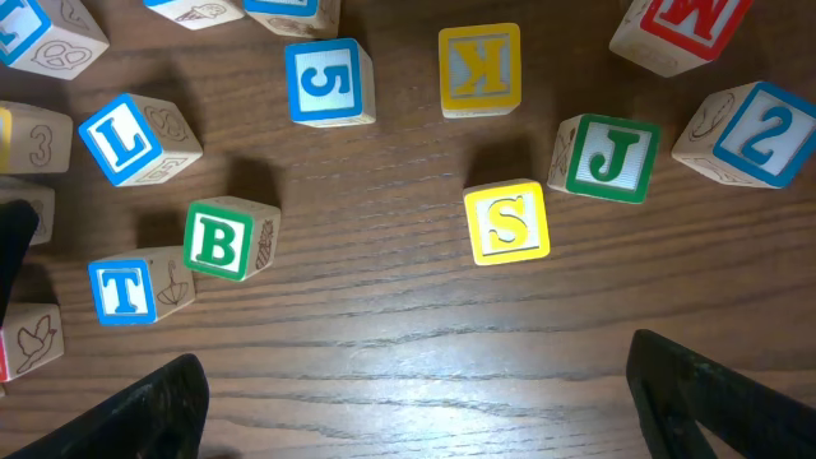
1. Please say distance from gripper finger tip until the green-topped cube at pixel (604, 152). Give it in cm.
11.4 centimetres
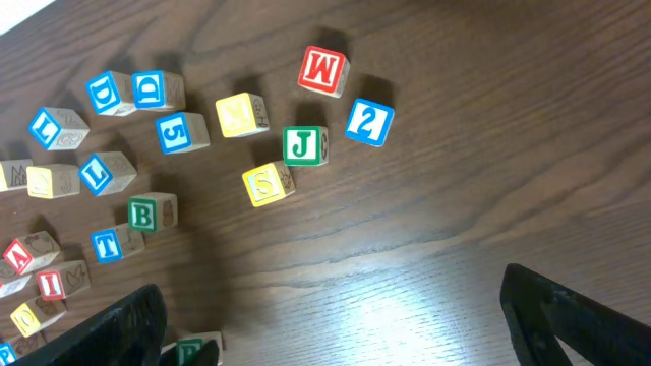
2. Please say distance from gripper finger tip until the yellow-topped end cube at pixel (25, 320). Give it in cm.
41.8 centimetres
